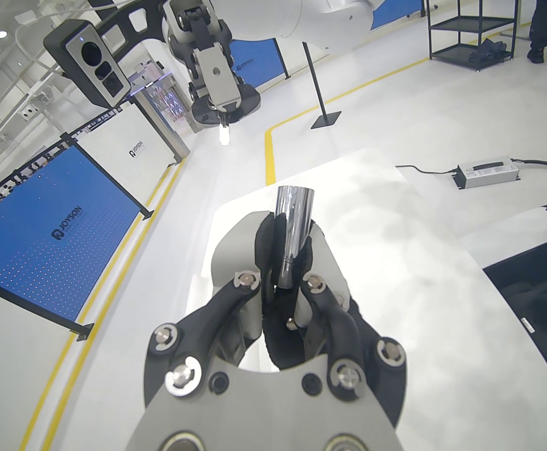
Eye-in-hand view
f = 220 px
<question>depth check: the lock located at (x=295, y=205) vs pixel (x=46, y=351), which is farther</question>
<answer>Pixel (x=46, y=351)</answer>
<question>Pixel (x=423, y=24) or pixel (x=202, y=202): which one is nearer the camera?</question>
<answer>Pixel (x=202, y=202)</answer>
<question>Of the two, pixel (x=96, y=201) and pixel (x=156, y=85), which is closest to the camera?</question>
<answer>Pixel (x=96, y=201)</answer>
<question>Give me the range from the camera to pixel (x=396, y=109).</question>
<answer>Approx. 2.05 metres</answer>
